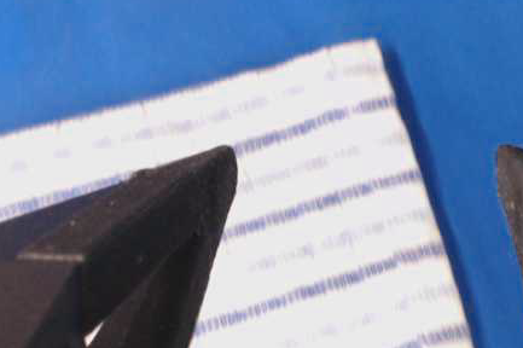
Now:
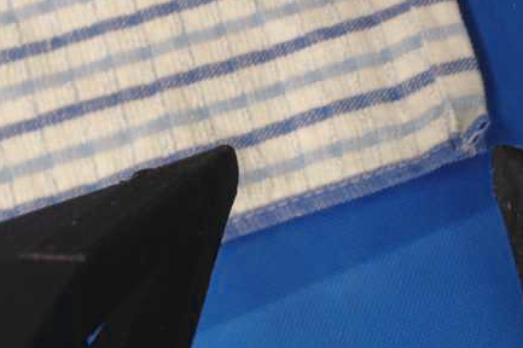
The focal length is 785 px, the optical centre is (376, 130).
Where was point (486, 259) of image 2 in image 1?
out of view
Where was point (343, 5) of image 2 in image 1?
[325, 262]
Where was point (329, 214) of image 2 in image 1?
out of view
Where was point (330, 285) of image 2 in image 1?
out of view
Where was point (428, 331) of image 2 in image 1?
out of view
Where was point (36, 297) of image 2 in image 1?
on the gripper
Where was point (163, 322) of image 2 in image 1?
on the gripper
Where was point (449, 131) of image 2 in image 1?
out of view
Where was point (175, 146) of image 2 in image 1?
out of view
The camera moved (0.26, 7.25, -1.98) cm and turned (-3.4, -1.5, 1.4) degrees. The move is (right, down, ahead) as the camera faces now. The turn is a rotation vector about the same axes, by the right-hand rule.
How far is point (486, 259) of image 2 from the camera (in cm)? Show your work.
Match in image 1: out of view, so can't triangulate
Depth: about 25.6 cm
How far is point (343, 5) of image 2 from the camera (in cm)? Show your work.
Match in image 1: (325, 262)
Lens distortion: small
With the camera's turn undone = (325, 262) rotated by (3.4, 1.5, -1.4) degrees = (349, 215)
Disparity in y = 215 - 5 = 210 px
Pixels from centre = 215 - 130 = 85 px
Depth = (focal length * move down - pixels from centre * move ahead) / disparity = (785 * 7.25 - 85 * (-1.98)) / 210 = (5691.25 - (-168.3)) / 210 = 5859.55 / 210 = 27.9 cm
